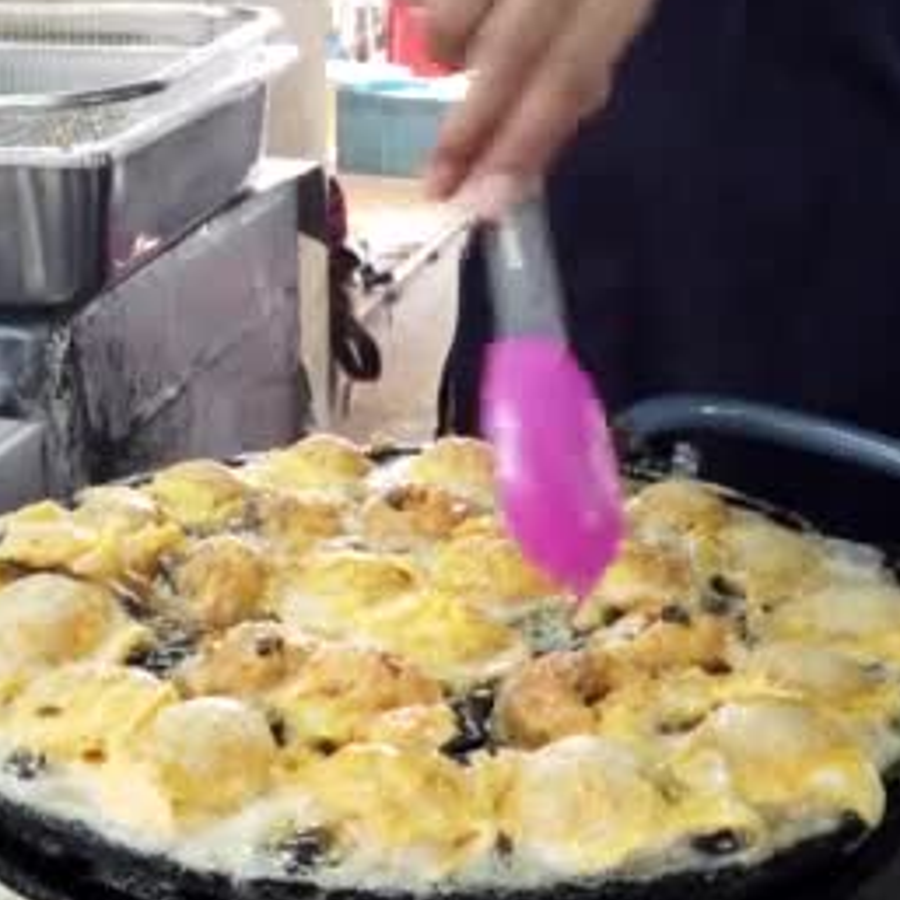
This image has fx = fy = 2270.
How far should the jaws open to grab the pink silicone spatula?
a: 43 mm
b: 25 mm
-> a
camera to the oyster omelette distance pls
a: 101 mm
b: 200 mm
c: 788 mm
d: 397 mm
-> c
